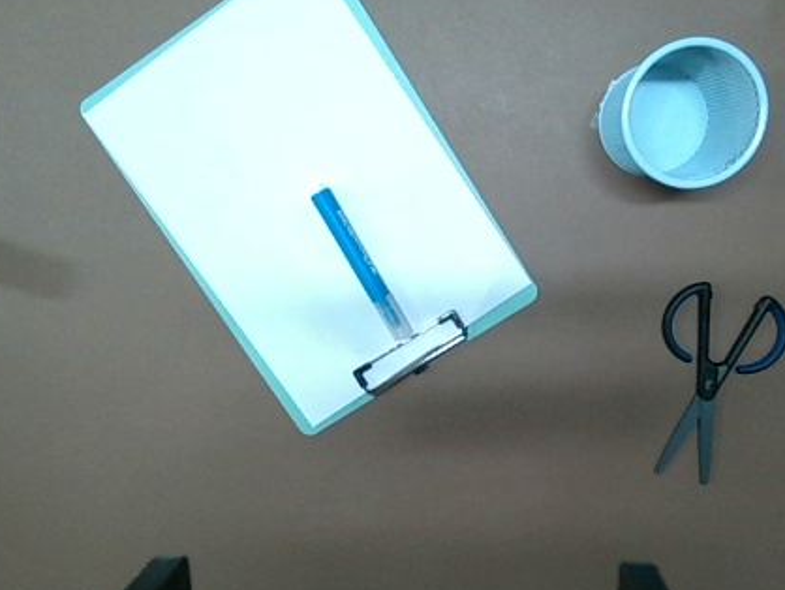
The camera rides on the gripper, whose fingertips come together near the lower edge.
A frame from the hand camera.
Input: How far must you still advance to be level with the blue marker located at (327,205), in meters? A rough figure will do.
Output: About 0.39 meters
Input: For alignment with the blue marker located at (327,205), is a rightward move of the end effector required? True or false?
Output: False
